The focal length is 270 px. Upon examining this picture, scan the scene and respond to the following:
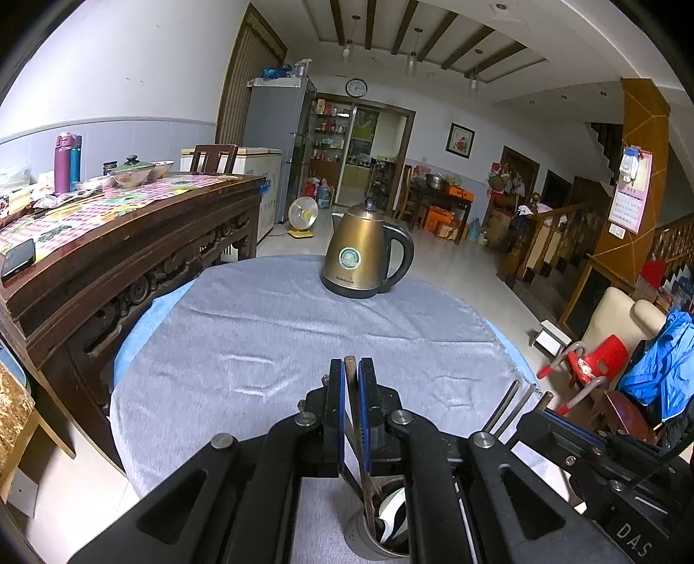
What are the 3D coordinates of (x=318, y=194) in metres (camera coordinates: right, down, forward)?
(-0.462, -1.705, 4.142)

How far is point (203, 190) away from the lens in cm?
58.5

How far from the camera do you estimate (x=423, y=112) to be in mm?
3665

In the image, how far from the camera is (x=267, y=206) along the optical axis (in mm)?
2394

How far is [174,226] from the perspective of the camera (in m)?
0.479

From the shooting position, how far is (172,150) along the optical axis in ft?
4.721

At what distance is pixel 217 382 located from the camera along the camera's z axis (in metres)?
0.356

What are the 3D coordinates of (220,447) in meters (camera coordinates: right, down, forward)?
(-0.036, 0.043, 0.061)

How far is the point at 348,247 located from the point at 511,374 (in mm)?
476

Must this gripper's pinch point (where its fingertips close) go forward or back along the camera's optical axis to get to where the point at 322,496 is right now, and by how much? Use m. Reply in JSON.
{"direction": "forward", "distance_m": 0.116}

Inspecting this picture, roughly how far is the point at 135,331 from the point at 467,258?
3714 millimetres

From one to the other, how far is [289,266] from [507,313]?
2.233m

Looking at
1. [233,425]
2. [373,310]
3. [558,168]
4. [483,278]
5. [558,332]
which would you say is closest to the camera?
[233,425]

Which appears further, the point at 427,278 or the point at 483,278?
the point at 483,278

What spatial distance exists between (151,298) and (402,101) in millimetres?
4809

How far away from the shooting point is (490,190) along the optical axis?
4220 millimetres

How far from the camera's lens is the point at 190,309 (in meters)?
0.477

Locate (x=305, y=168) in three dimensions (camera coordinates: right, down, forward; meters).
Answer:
(-0.608, -1.908, 3.592)

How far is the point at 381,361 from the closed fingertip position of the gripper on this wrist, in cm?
36.1

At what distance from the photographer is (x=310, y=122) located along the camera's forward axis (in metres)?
3.106

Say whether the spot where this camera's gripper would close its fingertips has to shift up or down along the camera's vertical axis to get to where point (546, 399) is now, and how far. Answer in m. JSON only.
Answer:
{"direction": "down", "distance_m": 0.022}

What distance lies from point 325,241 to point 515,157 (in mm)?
4216

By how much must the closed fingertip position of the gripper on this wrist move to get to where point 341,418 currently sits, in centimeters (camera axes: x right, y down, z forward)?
(-0.2, 0.4, -5.0)

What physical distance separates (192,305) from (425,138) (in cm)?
473.9

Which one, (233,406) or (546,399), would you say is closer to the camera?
(546,399)

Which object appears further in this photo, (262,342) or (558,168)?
(558,168)

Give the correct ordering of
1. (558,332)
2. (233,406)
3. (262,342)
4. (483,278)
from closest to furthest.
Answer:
(233,406) → (262,342) → (558,332) → (483,278)
